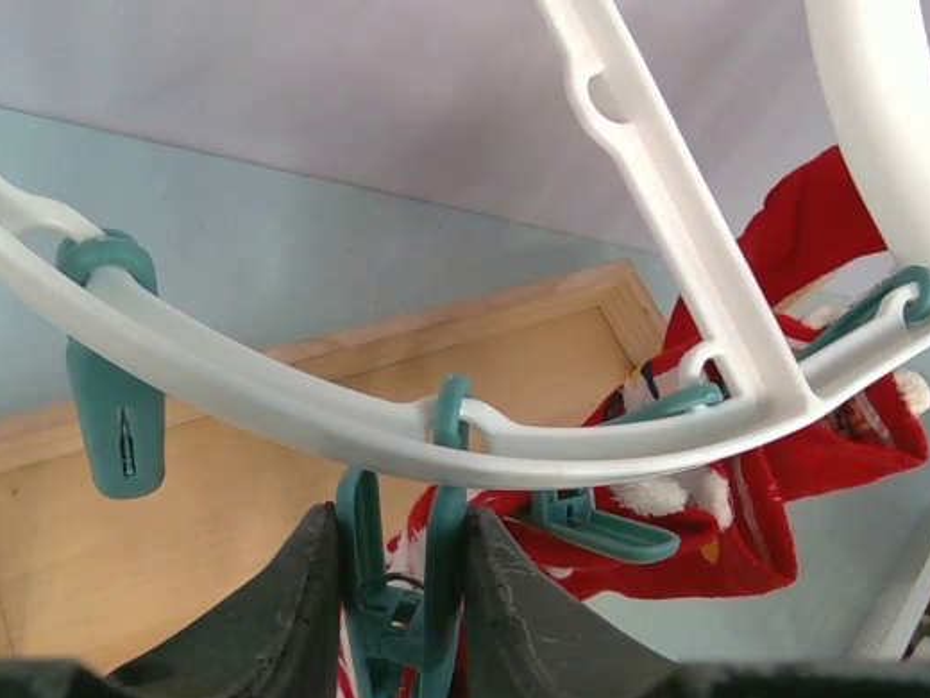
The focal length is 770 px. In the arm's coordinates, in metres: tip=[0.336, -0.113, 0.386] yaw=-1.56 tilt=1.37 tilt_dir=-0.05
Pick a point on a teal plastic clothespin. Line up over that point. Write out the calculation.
Teal plastic clothespin: at (122, 407)
Spot straight below the gripper: (405, 524)
Error right in the image ≈ -0.052 m
Error up in the image ≈ 0.006 m
Image right, in the arm's axes = (cos(yaw), sin(yaw)) = (cos(-1.56), sin(-1.56)) = (0.011, -1.000)
Image up, in the arm's axes = (-sin(yaw), cos(yaw)) = (1.000, 0.011)
Move = error right × image right + error up × image up = -0.052 × (0.011, -1.000) + 0.006 × (1.000, 0.011) = (0.005, 0.052) m
Goal = tip + move = (0.336, -0.113) + (0.005, 0.052) = (0.341, -0.061) m
Distance to move = √(0.005² + 0.052²) = 0.052 m
Already lined up (within 0.02 m)? 0.052 ≥ 0.02, so no
